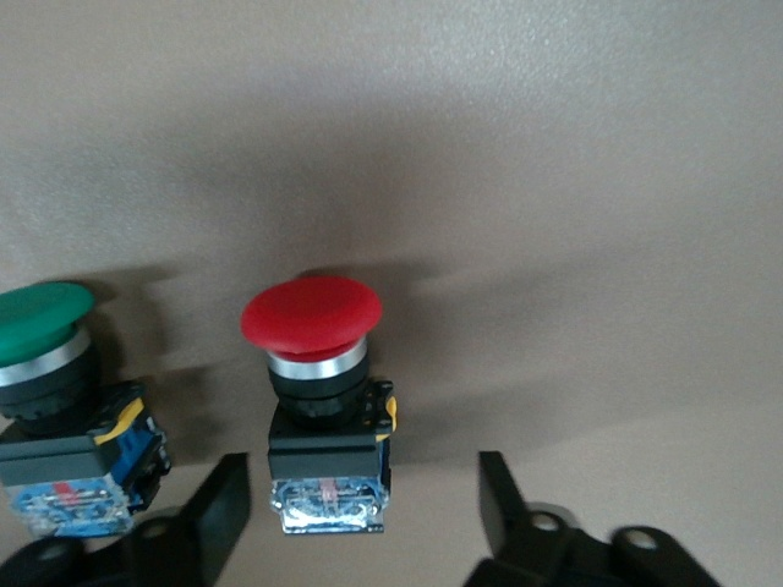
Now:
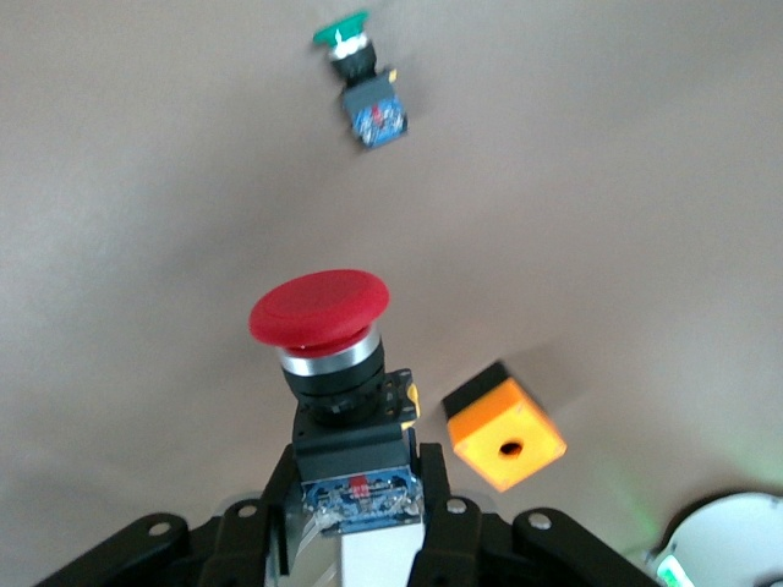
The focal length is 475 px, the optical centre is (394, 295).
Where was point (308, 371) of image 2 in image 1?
moved
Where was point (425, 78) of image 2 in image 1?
[217, 415]
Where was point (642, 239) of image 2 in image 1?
out of view
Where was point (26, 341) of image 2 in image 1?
out of view
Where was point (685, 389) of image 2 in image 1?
out of view
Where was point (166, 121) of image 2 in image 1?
out of view
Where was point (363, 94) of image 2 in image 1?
[36, 459]
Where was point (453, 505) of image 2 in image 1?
on the gripper
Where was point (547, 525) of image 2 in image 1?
on the gripper
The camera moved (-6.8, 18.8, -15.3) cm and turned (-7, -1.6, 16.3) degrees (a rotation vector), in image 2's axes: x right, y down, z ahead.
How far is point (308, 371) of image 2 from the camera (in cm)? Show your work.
Match in image 1: it moved, so can't triangulate
Estimated depth ≈ 12.8 cm
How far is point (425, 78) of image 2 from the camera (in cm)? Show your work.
Match in image 1: (217, 415)
Lens distortion: small
Without the rotation = (217, 415) rotated by (7, 1.6, -16.3) degrees = (268, 396)
Parallax in y = 396 - 78 = 318 px
Pixels from centre = 396 - 295 = 101 px
Depth = (focal length * move down - pixels from centre * move ahead) / parallax = (475 * 18.8 - 101 * (-15.3)) / 318 = (8930 - (-1545.3)) / 318 = 10475.3 / 318 = 32.9 cm
